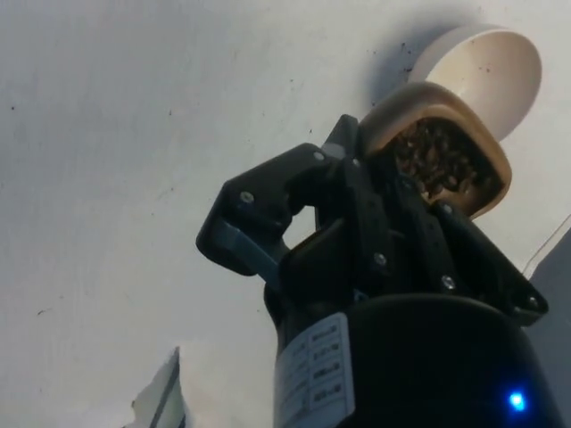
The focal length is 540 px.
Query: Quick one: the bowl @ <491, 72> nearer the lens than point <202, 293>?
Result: yes
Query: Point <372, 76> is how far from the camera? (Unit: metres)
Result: around 0.477 m
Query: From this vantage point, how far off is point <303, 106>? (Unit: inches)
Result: around 18.8 in
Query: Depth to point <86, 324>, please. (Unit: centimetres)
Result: around 57.1 cm
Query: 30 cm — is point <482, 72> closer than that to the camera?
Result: no
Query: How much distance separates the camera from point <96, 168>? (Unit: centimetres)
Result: around 46.2 cm
